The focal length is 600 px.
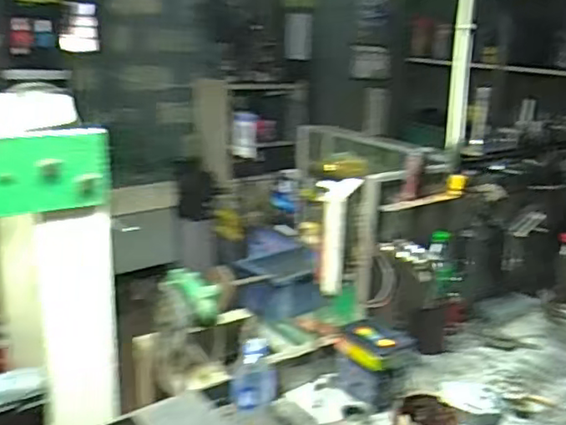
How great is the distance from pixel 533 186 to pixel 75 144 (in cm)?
110.6

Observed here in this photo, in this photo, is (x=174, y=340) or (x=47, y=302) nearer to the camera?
(x=47, y=302)

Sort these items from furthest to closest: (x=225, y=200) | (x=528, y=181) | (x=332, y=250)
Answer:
1. (x=225, y=200)
2. (x=528, y=181)
3. (x=332, y=250)

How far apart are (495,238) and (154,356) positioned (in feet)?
2.84

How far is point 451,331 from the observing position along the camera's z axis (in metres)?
1.51

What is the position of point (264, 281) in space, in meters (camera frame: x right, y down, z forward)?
(-0.046, 0.187, 1.643)

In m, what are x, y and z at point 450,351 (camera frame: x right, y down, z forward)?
(0.397, 0.328, 1.392)

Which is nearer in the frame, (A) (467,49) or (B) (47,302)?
(B) (47,302)

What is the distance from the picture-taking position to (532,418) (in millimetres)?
1094

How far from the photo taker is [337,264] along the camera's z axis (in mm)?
1030

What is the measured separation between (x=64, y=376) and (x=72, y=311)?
11.6 cm

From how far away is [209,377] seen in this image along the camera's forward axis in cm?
144.7

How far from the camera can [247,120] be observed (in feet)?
7.76

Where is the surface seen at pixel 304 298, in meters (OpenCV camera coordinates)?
(0.061, 0.233, 1.635)

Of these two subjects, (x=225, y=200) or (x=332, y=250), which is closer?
(x=332, y=250)

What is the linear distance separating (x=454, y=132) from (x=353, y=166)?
67.1cm

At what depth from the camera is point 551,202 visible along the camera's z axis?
1.58 meters

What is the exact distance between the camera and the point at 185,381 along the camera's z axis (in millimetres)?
1334

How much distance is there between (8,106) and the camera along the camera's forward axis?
3.655ft

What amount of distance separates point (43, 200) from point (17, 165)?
70 millimetres

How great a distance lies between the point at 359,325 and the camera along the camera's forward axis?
1181 millimetres

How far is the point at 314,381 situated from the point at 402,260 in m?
0.30

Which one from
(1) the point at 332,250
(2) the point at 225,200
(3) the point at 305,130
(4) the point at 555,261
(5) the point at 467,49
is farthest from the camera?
(2) the point at 225,200
